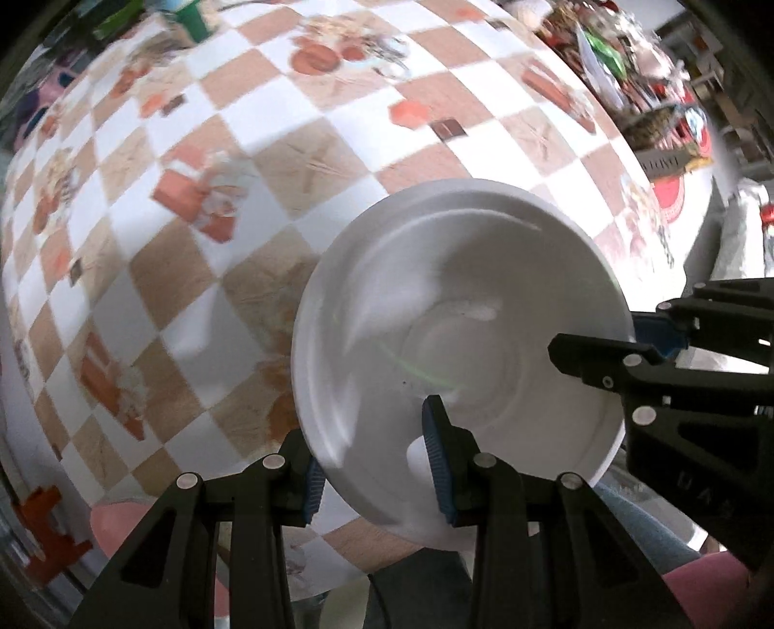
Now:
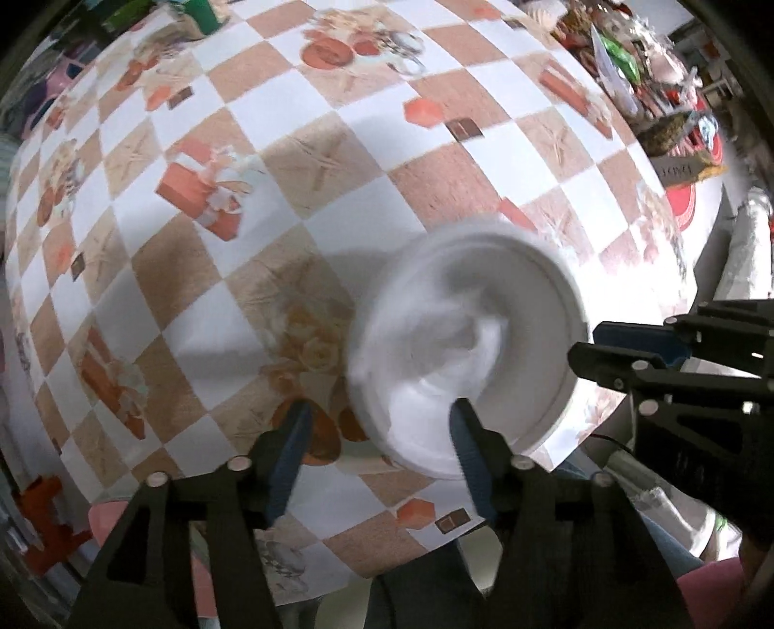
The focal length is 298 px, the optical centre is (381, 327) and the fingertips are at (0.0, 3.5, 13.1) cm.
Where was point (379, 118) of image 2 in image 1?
[366, 121]
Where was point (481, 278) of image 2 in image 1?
[465, 271]
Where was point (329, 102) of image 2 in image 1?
[317, 107]
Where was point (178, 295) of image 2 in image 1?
[175, 297]
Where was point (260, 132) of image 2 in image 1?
[252, 137]
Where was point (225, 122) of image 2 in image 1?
[218, 128]
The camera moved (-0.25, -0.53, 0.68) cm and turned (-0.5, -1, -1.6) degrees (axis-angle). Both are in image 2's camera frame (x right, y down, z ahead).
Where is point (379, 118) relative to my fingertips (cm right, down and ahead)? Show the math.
Match in image 1: (366, 121)
Lens distortion: too large to triangulate
Depth by eye ≈ 18.6 cm
Right of the camera ≈ -0.1 cm
Down from the camera ≈ -15.9 cm
From the fingertips = (right, down, depth) - fingertips = (-0.1, -15.9, 18.6) - (0.0, 3.5, 13.1) = (-0.1, -19.4, 5.5) cm
Between the fingers? no
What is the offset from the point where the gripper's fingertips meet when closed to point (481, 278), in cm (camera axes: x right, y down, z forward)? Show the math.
Match in image 1: (465, 271)
Lens distortion: small
With the camera's turn undone = (465, 271) rotated by (0.5, 1, 1.6) degrees = (472, 270)
Parallax in x = 472 - 481 = -9 px, too small to triangulate
Depth by eye ≈ 17.6 cm
Right of the camera ≈ 6.2 cm
Down from the camera ≈ -3.1 cm
From the fingertips = (right, down, depth) - fingertips = (6.2, -3.1, 17.6) - (0.0, 3.5, 13.1) = (6.2, -6.6, 4.5) cm
Between the fingers? no
